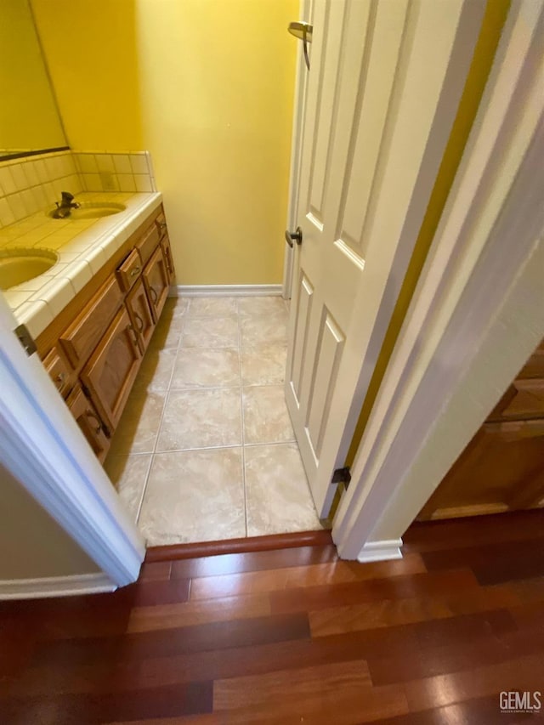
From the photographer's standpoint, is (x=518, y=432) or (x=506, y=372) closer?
(x=506, y=372)

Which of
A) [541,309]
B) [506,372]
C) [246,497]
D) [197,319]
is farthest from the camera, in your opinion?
[197,319]

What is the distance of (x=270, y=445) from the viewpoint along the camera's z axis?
1486 mm

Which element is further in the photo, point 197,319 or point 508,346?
point 197,319

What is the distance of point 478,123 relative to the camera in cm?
41

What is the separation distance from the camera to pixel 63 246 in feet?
3.95

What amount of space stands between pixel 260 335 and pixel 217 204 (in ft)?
3.44

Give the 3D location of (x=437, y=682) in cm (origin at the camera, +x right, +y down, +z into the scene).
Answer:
(48, 92, 88)

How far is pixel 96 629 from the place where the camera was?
952 mm

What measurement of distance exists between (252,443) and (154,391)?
2.26ft

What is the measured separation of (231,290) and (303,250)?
5.37ft

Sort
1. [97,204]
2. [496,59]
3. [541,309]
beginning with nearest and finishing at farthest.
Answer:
[496,59] < [541,309] < [97,204]

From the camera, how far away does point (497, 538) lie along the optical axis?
119 centimetres

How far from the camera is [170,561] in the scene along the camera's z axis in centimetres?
110

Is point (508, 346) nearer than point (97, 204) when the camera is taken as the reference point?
Yes

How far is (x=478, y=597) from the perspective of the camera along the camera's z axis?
3.41 ft

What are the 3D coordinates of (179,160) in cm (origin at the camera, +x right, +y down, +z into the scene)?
(-64, -140, 211)

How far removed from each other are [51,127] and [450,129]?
2.41m

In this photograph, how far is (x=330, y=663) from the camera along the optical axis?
896mm

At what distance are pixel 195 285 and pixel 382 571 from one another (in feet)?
7.76

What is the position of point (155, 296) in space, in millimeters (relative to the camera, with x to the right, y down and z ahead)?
(-761, -432, 1980)

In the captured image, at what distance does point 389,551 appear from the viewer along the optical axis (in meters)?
1.12

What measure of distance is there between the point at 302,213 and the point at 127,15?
5.73 ft
